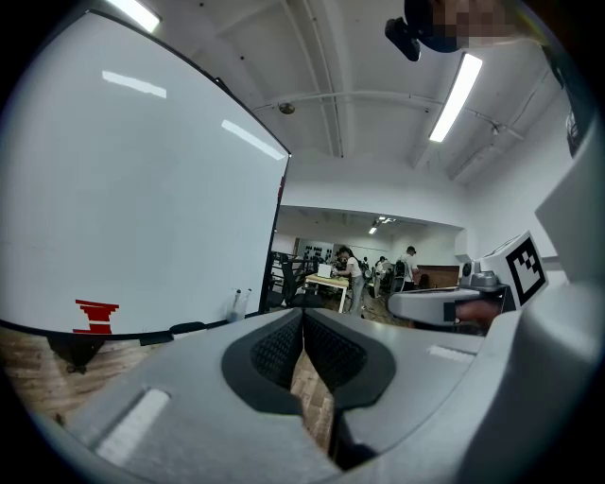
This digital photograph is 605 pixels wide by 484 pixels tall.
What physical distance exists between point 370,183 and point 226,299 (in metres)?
2.931

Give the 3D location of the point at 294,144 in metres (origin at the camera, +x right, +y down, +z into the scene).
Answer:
(-0.176, -2.157, 2.865)

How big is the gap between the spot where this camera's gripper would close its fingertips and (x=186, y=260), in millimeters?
449

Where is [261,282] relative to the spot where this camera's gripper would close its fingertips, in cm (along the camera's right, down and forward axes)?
(-20.9, 15.6, 56.0)

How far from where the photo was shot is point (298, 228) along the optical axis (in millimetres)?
4714

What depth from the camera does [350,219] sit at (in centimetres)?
474.6

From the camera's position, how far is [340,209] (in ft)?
8.796

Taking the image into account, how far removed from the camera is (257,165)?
56.7 cm

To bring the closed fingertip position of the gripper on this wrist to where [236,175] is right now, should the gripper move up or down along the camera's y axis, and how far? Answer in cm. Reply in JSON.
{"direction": "up", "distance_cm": 29.9}

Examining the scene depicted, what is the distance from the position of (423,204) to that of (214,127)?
320.9 cm

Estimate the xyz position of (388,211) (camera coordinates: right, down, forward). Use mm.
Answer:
(1616, -529, 2397)

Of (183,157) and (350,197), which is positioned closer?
(183,157)

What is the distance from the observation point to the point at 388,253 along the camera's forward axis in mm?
4395

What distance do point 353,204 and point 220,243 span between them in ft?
8.455

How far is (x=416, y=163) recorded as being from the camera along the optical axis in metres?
2.101

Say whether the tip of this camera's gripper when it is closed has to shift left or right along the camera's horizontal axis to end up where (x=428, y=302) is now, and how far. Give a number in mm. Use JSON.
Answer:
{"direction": "right", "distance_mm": 120}

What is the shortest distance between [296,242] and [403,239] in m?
3.677

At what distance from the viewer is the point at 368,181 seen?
8.381ft

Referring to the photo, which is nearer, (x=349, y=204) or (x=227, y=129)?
(x=227, y=129)

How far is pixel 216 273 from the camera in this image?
1.516ft

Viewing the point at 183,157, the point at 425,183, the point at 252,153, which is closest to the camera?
the point at 183,157

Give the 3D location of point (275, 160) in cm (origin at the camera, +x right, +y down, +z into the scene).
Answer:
(-13.4, -39.8, 65.4)

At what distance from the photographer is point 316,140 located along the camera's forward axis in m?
2.586

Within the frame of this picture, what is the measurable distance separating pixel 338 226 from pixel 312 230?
36.78 inches

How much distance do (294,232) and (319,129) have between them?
312.4cm

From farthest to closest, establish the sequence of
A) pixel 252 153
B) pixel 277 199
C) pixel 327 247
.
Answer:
pixel 327 247, pixel 277 199, pixel 252 153

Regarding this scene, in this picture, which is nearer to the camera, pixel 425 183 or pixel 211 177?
pixel 211 177
